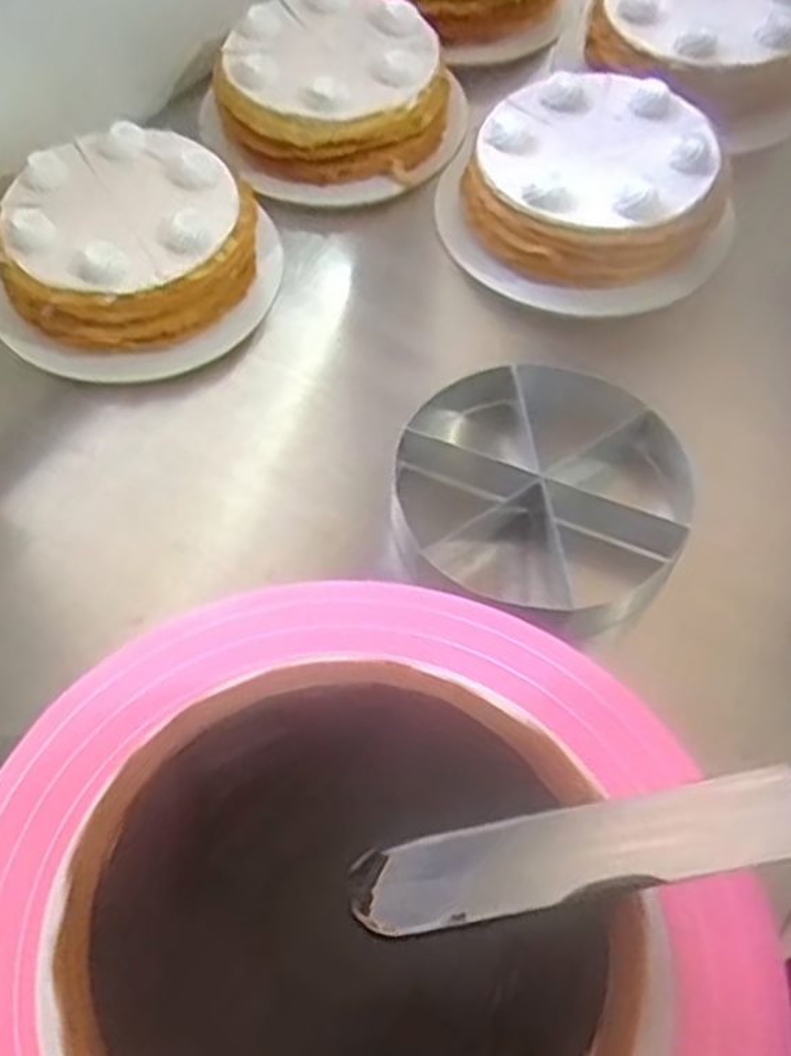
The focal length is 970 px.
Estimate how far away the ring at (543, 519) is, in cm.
57.2
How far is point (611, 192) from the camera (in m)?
0.655
